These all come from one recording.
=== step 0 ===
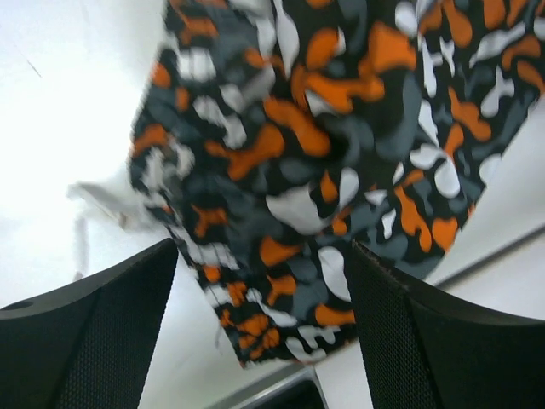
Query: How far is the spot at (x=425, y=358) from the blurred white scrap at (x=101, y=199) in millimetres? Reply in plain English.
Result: The segment joining the spot at (x=425, y=358) and the blurred white scrap at (x=101, y=199) has a length of 229 mm.
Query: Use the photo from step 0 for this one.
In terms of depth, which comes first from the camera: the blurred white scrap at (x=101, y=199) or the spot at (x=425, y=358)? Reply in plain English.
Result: Of the blurred white scrap at (x=101, y=199) and the spot at (x=425, y=358), the camera is closer to the spot at (x=425, y=358).
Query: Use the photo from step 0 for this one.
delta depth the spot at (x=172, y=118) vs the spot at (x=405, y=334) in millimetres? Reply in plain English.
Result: The depth of the spot at (x=172, y=118) minus the depth of the spot at (x=405, y=334) comes out to 147 mm.
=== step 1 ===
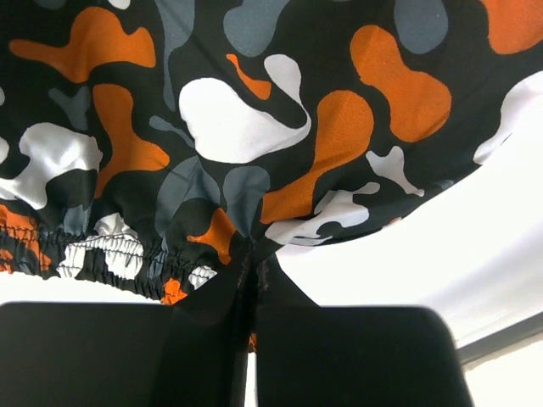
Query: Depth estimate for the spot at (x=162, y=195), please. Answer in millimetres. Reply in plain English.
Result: From where the picture was taken, the spot at (x=162, y=195) is about 150 mm away.
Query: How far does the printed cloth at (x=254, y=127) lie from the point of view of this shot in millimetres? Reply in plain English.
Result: The distance from the camera to the printed cloth at (x=254, y=127) is 136 mm.
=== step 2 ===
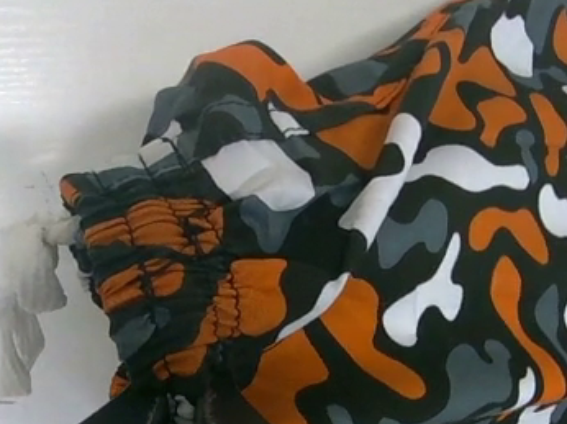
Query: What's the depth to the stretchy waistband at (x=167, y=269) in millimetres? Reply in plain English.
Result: The camera is separated from the stretchy waistband at (x=167, y=269) by 159 mm.
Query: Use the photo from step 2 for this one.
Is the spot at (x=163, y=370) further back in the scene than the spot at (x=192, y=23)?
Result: No.
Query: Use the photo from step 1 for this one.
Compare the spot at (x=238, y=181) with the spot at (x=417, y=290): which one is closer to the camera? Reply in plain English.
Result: Of the spot at (x=238, y=181) and the spot at (x=417, y=290), nearest the camera position is the spot at (x=238, y=181).
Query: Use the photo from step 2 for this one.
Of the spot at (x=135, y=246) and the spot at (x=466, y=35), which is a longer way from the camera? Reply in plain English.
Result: From the camera's viewpoint, the farther of the spot at (x=135, y=246) and the spot at (x=466, y=35) is the spot at (x=466, y=35).
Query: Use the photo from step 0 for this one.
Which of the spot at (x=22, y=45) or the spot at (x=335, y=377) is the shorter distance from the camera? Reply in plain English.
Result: The spot at (x=22, y=45) and the spot at (x=335, y=377) differ in depth, and the closer of them is the spot at (x=22, y=45).
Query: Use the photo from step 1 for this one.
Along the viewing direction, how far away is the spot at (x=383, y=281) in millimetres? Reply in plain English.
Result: The camera is separated from the spot at (x=383, y=281) by 199 mm.
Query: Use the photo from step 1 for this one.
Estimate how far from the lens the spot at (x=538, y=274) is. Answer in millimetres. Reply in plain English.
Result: The spot at (x=538, y=274) sits 191 mm from the camera.
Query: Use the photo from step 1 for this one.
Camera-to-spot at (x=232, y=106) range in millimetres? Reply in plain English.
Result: By my estimate, the spot at (x=232, y=106) is 133 mm from the camera.
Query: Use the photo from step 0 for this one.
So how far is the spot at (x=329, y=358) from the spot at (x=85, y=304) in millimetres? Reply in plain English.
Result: Taking depth into account, the spot at (x=329, y=358) and the spot at (x=85, y=304) are 289 mm apart.
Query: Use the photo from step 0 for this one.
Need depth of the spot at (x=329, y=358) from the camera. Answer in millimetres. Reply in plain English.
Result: In camera coordinates, the spot at (x=329, y=358) has a depth of 320 mm.
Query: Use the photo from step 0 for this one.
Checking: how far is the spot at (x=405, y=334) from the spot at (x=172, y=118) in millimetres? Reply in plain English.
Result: A straight line from the spot at (x=405, y=334) to the spot at (x=172, y=118) would be 200 mm long.
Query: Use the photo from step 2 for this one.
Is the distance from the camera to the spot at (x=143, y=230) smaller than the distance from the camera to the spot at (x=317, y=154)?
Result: Yes.
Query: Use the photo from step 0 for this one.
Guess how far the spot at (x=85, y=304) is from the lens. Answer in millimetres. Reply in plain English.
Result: The spot at (x=85, y=304) is at a depth of 78 mm.
